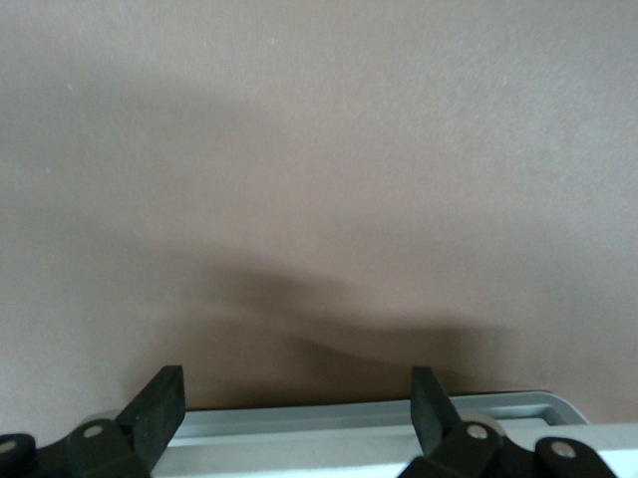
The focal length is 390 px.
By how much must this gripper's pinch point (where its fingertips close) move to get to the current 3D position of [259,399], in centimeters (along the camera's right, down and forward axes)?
(-2.7, 3.2, 6.8)

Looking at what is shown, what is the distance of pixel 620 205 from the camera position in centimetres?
19.7

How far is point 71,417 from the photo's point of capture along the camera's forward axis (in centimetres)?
23.2

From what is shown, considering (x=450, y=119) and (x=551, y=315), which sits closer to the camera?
(x=450, y=119)

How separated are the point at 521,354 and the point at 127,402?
23.7cm

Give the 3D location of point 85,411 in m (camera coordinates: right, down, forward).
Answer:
(-0.143, 0.102, 0.231)

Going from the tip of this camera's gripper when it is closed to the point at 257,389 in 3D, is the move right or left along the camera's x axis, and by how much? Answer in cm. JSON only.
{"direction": "left", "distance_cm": 2.8}

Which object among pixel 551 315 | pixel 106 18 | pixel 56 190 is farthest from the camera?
pixel 551 315

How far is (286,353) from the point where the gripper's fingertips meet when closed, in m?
0.058

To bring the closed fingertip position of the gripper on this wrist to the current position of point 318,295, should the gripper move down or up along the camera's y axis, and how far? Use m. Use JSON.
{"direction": "up", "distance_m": 0.034}

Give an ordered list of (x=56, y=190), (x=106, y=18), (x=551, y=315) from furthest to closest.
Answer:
(x=551, y=315)
(x=56, y=190)
(x=106, y=18)

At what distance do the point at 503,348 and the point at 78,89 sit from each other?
10.14 inches

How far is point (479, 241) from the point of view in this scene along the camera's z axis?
0.202 metres

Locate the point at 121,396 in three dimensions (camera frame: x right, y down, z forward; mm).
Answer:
(-120, 92, 228)

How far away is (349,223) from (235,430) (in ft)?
0.432

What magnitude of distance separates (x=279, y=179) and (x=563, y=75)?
0.457ft

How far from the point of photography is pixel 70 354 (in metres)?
0.217

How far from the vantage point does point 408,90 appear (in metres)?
0.175

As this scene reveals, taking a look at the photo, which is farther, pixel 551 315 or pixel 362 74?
pixel 551 315

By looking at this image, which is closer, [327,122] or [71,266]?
[327,122]

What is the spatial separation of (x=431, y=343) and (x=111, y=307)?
17.9 centimetres

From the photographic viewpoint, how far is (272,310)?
21.2 centimetres

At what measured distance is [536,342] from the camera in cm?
22.4

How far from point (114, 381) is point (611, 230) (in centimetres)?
28.9

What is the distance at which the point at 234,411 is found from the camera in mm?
223

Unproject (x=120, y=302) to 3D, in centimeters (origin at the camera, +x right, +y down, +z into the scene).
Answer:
(-10.9, 3.2, 20.8)

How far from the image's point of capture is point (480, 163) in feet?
0.616
